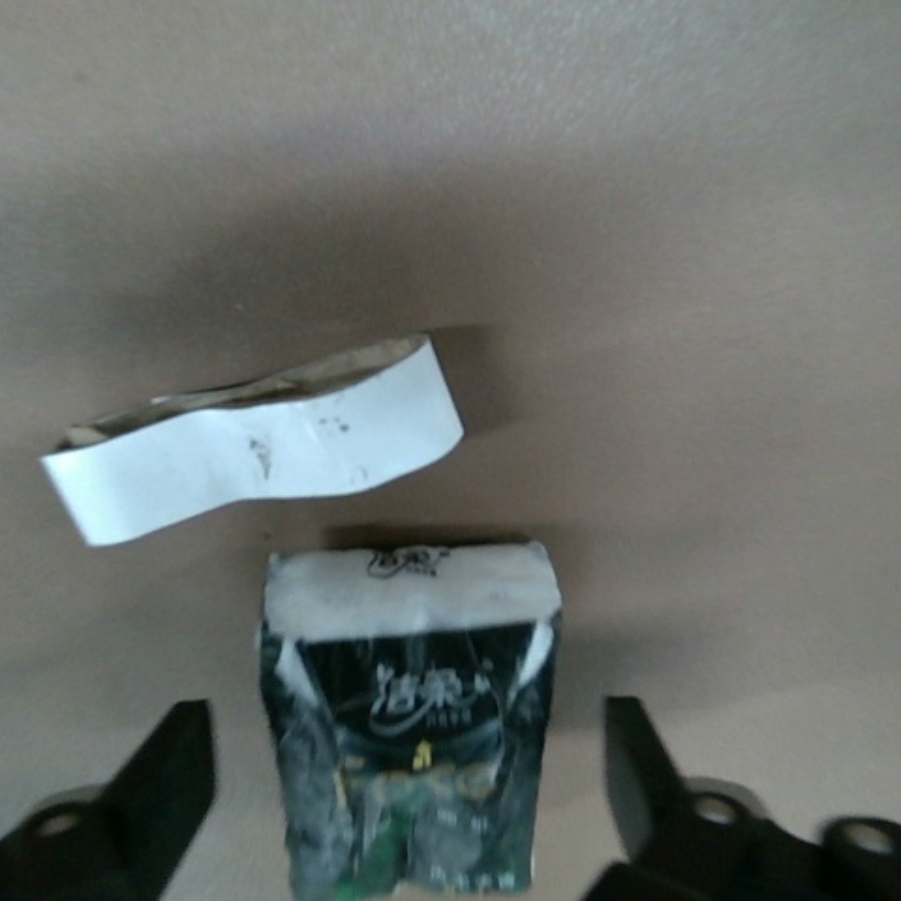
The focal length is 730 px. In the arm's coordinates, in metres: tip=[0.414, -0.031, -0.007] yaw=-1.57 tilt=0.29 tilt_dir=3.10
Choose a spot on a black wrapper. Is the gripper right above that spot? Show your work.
Black wrapper: pixel (408, 744)
Spot straight below the gripper: (409, 717)
Offset right in the image: about 0.002 m
Offset up in the image: about 0.023 m, after correcting for the viewing angle (in raw pixels, the point is below the landing spot)
Image right, in the arm's axes = (cos(yaw), sin(yaw)) = (cos(-1.57), sin(-1.57)) = (0.001, -1.000)
Image up, in the arm's axes = (-sin(yaw), cos(yaw)) = (1.000, 0.001)
Move = offset right * image right + offset up * image up = 0.002 * (0.001, -1.000) + 0.023 * (1.000, 0.001) = (0.023, -0.002) m
New position = tip + move = (0.414, -0.031) + (0.023, -0.002) = (0.437, -0.033) m
Distance to move = sqrt(0.023^2 + (-0.002)^2) = 0.023 m
Lined up (within 0.02 m)? 0.023 >= 0.02, so no
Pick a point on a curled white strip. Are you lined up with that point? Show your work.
Curled white strip: pixel (258, 442)
Spot straight below the gripper: (409, 717)
Offset right in the image: about -0.021 m
Offset up in the image: about 0.075 m
Image right, in the arm's axes = (cos(yaw), sin(yaw)) = (cos(-1.57), sin(-1.57)) = (0.001, -1.000)
Image up, in the arm's axes = (-sin(yaw), cos(yaw)) = (1.000, 0.001)
Move = offset right * image right + offset up * image up = -0.021 * (0.001, -1.000) + 0.075 * (1.000, 0.001) = (0.075, 0.021) m
New position = tip + move = (0.414, -0.031) + (0.075, 0.021) = (0.489, -0.010) m
Distance to move = sqrt(0.075^2 + 0.021^2) = 0.078 m
Lined up (within 0.02 m)? 0.078 >= 0.02, so no
